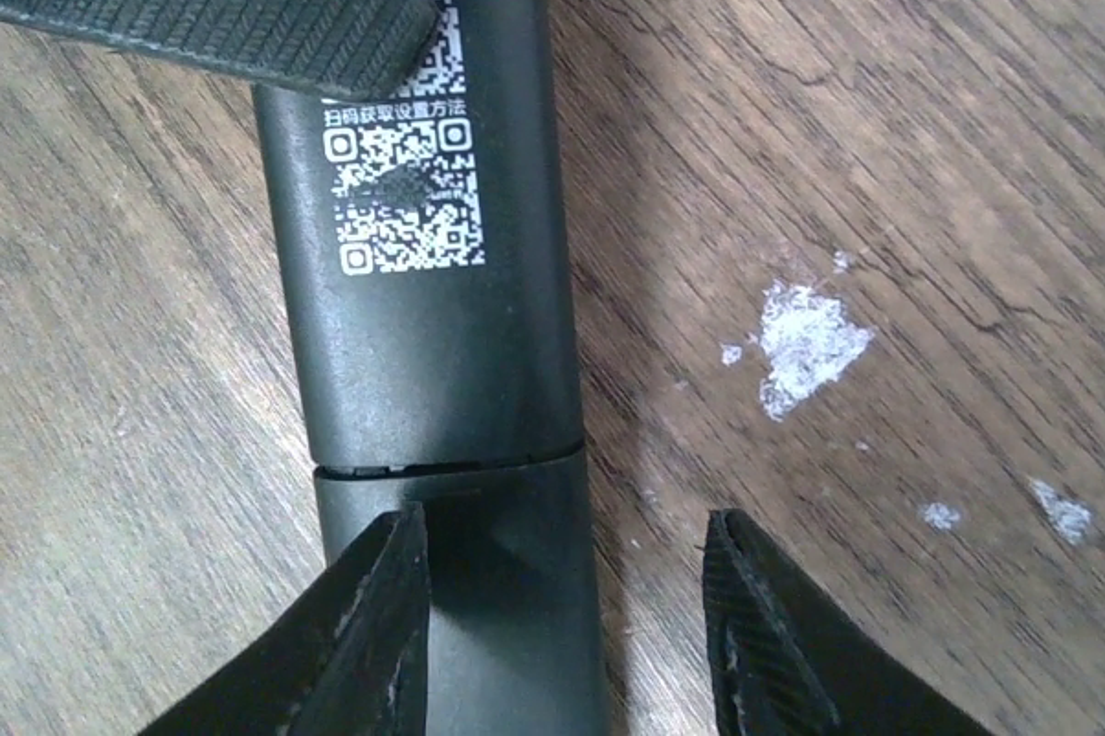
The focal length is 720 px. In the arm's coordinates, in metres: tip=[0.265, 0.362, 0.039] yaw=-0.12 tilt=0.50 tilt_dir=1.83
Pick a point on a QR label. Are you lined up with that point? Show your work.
QR label: pixel (401, 158)
Going straight down, the gripper lands at: (606, 535)
Gap right in the image: about -0.022 m
Gap up in the image: about 0.052 m
Image right, in the arm's axes = (cos(yaw), sin(yaw)) = (cos(-0.12), sin(-0.12)) = (0.993, -0.120)
Image up, in the arm's axes = (-sin(yaw), cos(yaw)) = (0.120, 0.993)
Move = gap right * image right + gap up * image up = -0.022 * (0.993, -0.120) + 0.052 * (0.120, 0.993) = (-0.016, 0.054) m
Goal = tip + move = (0.265, 0.362) + (-0.016, 0.054) = (0.249, 0.416) m
Length of the move = sqrt((-0.016)^2 + 0.054^2) = 0.056 m
Lined up (within 0.02 m)? 0.056 >= 0.02, so no
